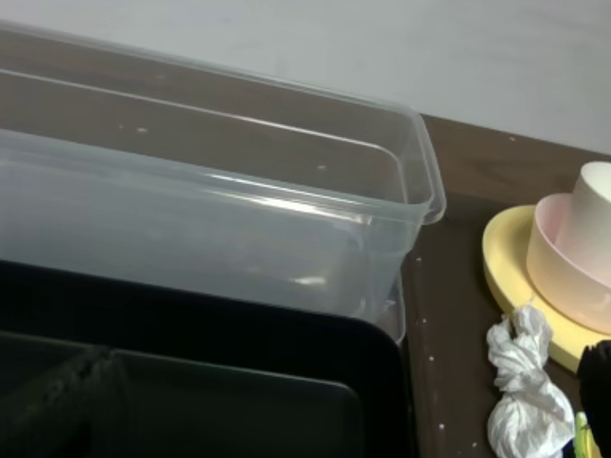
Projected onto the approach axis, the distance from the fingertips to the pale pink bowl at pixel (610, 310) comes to 196 millimeters.
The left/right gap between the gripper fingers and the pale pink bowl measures 168 millimeters right.
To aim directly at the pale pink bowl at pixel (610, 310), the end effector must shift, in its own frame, down.
